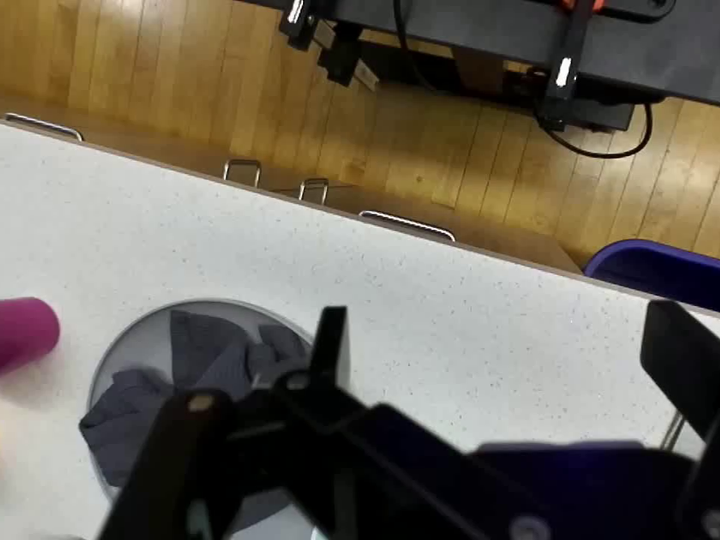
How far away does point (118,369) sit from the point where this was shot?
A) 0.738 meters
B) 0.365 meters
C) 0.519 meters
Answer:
C)
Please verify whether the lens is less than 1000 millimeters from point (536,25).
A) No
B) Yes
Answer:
B)
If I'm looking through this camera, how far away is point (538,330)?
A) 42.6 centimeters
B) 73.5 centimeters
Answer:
A)
